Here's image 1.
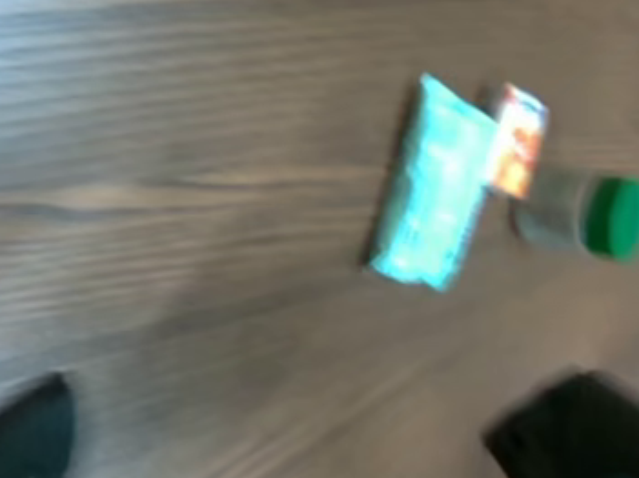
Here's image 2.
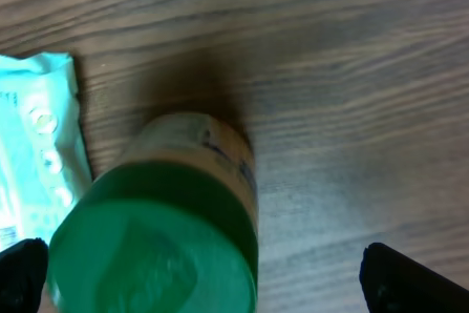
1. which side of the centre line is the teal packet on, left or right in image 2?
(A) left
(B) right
A
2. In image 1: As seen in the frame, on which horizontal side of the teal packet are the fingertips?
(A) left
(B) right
A
